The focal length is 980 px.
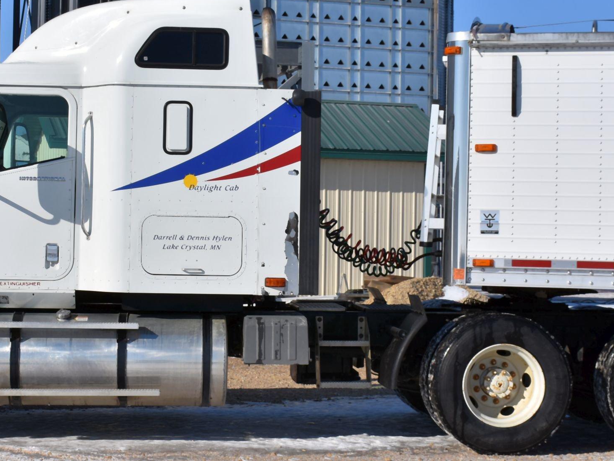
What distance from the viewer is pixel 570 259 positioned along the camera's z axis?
8109 millimetres

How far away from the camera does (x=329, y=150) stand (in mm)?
19497

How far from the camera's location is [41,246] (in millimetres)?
8125

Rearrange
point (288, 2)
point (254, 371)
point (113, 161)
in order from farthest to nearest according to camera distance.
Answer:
point (288, 2) → point (254, 371) → point (113, 161)

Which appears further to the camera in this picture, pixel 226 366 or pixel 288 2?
pixel 288 2

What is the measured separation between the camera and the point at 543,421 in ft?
27.0

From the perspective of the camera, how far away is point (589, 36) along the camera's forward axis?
8161mm

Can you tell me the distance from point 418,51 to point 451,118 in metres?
20.6

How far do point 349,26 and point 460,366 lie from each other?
20617 millimetres

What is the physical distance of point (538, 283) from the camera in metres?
8.15

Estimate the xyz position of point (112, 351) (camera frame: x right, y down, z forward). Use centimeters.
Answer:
(-160, 99, 799)

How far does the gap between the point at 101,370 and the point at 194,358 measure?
77cm

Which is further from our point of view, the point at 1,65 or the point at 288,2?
the point at 288,2

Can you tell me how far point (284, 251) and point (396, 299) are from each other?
2.71 meters

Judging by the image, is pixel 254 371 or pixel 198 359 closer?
pixel 198 359

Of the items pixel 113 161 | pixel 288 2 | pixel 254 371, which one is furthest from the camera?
pixel 288 2

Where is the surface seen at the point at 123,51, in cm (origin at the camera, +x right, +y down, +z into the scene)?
(-152, -148, 800)

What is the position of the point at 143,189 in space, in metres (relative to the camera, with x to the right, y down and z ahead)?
(-1.35, -0.34, 8.01)

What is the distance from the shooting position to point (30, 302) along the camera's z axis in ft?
27.0

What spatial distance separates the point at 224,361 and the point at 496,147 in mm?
2835

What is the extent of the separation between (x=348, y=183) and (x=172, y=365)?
39.9 ft

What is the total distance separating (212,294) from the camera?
8268mm

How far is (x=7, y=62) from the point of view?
8265mm
